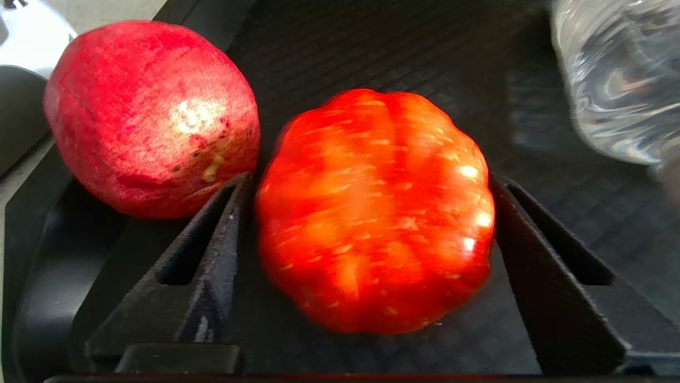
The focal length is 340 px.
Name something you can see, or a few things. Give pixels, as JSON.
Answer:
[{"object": "black tray", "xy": [404, 48]}, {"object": "ridged orange-red fruit", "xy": [375, 210]}]

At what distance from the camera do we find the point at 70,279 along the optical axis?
176 millimetres
